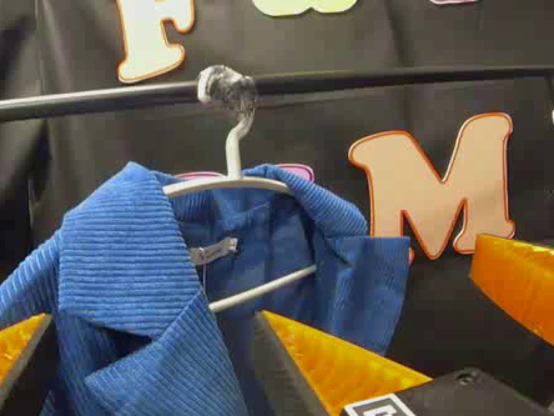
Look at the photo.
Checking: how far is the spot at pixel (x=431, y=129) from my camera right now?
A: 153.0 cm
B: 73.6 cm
B
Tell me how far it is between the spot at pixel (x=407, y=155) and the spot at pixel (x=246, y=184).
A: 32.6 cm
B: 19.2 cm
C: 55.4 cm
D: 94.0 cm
C
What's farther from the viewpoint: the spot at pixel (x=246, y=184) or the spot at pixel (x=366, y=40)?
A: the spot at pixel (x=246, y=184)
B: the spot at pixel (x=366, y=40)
B
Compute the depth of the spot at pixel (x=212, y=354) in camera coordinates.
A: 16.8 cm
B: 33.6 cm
A
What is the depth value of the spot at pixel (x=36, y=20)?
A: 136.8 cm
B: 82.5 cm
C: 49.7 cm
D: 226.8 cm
B
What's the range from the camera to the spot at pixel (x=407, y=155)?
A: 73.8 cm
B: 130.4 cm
A
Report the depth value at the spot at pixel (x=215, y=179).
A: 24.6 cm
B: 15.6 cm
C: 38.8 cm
A
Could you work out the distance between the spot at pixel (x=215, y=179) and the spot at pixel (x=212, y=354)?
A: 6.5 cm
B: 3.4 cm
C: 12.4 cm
C
